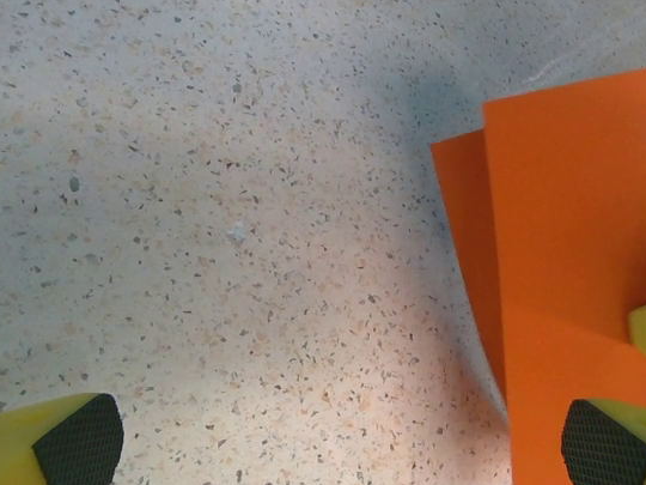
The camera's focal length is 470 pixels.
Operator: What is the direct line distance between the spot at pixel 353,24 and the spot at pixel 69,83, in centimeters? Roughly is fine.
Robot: ~16 centimeters
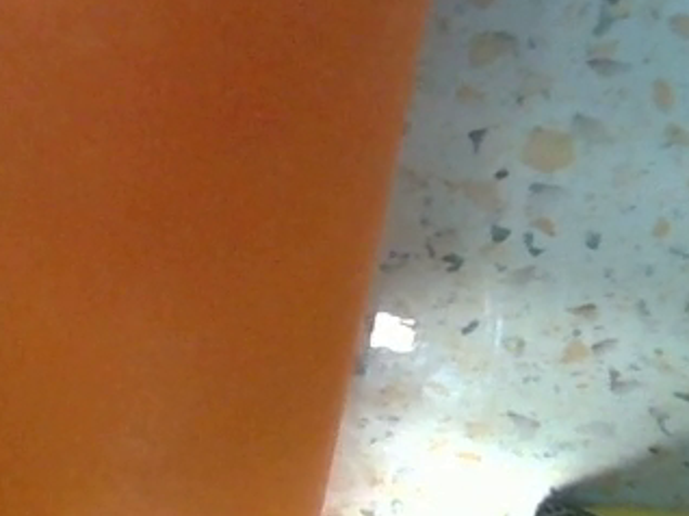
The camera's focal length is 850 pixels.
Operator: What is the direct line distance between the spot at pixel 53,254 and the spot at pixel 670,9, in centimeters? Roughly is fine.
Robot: ~6 centimeters
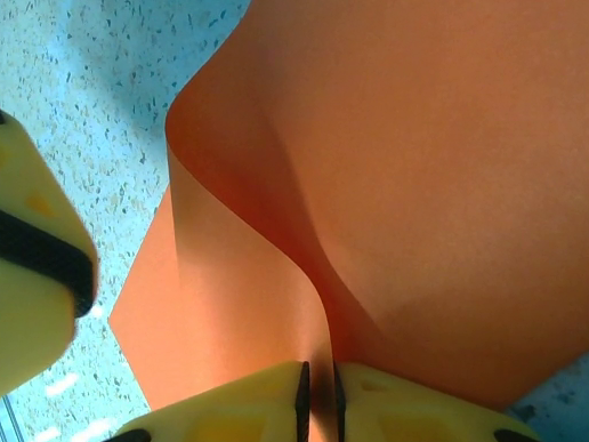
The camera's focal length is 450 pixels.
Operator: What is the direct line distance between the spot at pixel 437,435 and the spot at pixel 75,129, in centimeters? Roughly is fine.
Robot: ~16 centimeters
